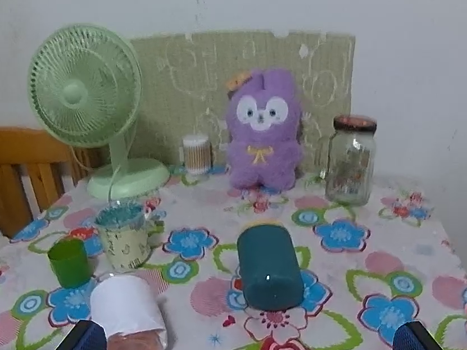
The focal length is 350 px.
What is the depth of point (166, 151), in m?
0.74
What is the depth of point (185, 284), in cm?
40.6
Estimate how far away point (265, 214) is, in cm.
55.2
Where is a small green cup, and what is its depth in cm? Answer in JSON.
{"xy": [68, 259], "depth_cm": 37.8}
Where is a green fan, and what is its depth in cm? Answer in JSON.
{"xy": [84, 71], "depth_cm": 45.8}
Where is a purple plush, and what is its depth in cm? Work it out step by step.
Pixel: (265, 152)
Edge pixels: (230, 131), (297, 129)
Span in the image = sqrt((297 - 230)^2 + (131 - 129)^2) = 67 px
Real span: about 12.2 cm
Distance = focal length * real span / span in the image = 350 * 12.2 / 67 = 63.7 cm
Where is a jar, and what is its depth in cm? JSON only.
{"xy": [346, 160], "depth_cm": 53.2}
